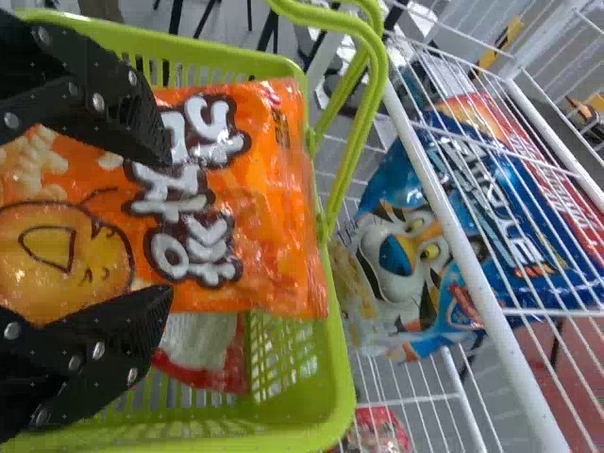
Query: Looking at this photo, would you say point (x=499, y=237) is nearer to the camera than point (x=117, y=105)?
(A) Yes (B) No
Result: (B)
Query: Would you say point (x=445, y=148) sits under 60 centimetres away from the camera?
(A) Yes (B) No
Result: (A)
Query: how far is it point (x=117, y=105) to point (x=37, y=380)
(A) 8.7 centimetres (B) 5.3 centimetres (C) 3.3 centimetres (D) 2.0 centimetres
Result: (A)
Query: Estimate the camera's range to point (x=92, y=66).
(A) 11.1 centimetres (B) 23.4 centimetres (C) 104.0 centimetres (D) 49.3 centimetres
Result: (A)
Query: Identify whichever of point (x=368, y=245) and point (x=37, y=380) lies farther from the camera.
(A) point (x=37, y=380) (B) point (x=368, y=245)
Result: (B)
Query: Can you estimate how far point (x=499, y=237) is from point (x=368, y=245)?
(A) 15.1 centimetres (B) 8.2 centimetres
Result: (A)
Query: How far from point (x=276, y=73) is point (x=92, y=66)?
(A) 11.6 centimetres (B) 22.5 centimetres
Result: (B)
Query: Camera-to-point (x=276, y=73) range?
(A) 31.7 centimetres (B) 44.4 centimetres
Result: (A)
